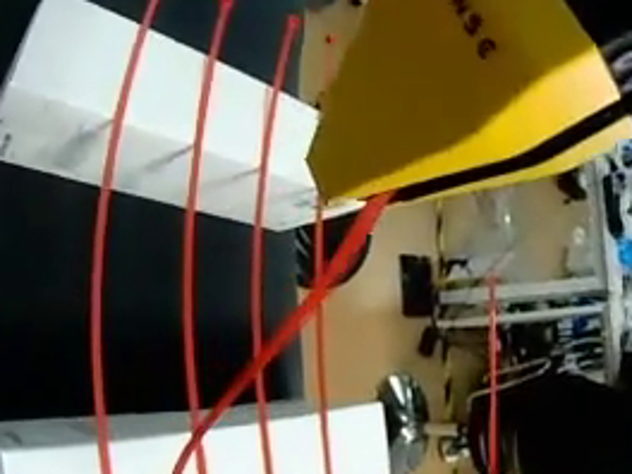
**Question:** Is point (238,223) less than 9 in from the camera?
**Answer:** No.

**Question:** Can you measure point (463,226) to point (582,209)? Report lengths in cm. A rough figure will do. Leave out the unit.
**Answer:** 219

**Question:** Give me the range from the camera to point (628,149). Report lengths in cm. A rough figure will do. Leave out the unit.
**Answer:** 162

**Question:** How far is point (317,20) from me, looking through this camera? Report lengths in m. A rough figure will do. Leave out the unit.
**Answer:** 1.75

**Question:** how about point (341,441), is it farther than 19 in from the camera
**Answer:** No.

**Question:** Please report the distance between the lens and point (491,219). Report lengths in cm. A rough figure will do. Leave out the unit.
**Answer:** 249

